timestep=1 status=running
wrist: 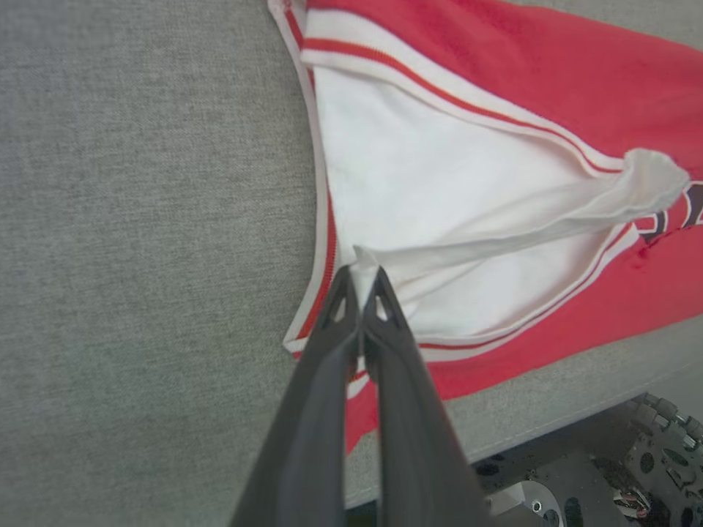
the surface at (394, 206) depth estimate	14 centimetres
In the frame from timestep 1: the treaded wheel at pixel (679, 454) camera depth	44 centimetres
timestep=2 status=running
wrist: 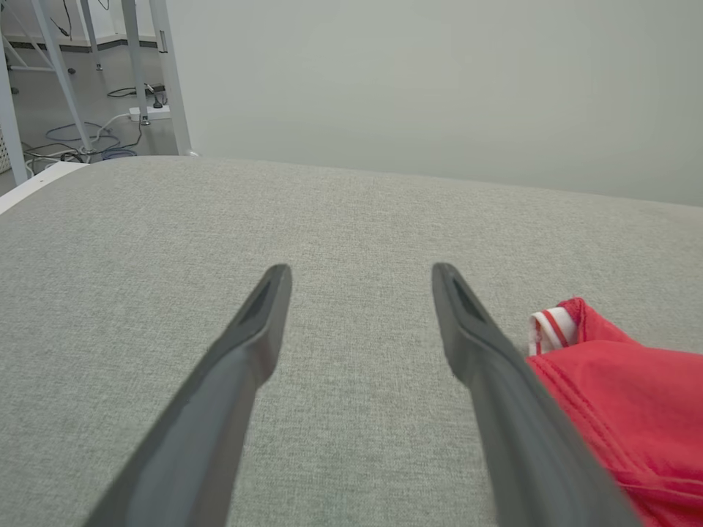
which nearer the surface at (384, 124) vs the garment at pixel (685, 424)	The garment at pixel (685, 424)
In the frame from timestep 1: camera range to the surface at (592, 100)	18 centimetres
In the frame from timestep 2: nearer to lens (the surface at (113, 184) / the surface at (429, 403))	The surface at (429, 403)
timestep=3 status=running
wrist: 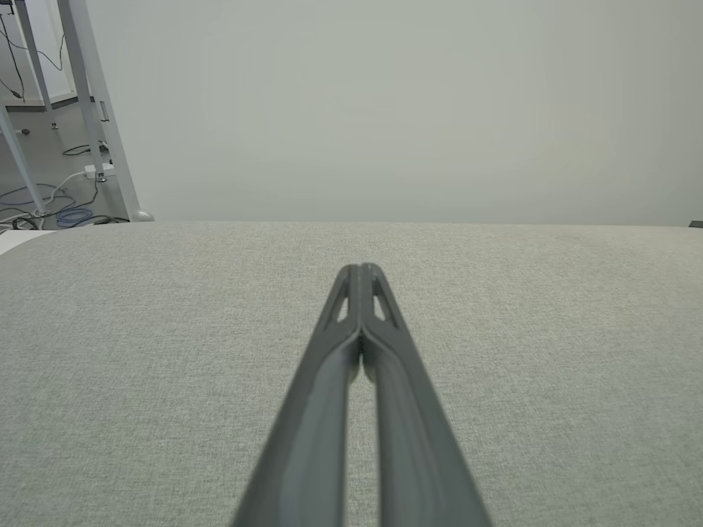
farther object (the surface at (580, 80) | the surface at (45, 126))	The surface at (45, 126)
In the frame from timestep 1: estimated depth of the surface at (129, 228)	12 centimetres
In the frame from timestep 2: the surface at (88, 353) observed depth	21 centimetres
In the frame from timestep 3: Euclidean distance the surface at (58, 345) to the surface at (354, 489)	25 centimetres
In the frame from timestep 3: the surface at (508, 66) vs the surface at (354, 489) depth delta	36 centimetres
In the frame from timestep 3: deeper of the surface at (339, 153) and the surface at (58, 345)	The surface at (339, 153)
